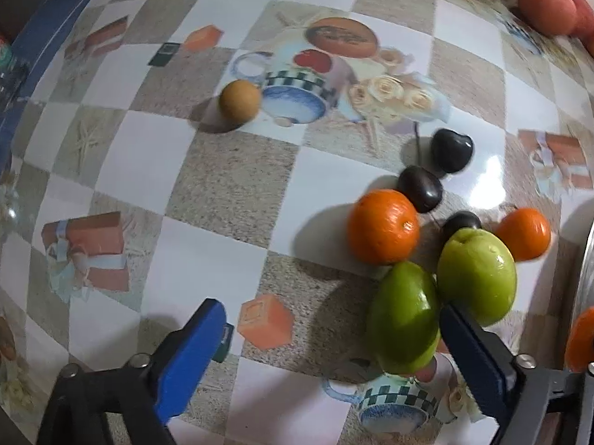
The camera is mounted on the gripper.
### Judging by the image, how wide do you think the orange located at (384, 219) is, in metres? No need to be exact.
0.03 metres

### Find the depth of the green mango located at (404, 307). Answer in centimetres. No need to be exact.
12 centimetres

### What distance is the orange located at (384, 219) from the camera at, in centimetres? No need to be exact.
12 centimetres

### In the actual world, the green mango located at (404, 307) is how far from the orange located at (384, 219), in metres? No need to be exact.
0.04 metres

